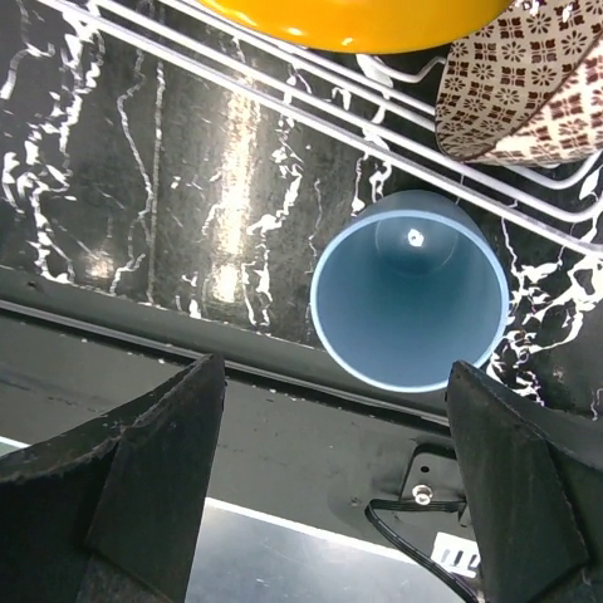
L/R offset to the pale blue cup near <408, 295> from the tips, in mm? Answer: Should be 43 mm to the right.
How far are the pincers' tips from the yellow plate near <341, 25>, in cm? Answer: roughly 10.3 cm
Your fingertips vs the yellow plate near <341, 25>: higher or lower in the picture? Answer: In the picture, the fingertips appear lower than the yellow plate near <341, 25>.
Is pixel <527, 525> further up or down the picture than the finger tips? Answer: In the picture, pixel <527, 525> appears further down.
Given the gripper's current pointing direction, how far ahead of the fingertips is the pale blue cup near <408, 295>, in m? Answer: 0.104 m more.
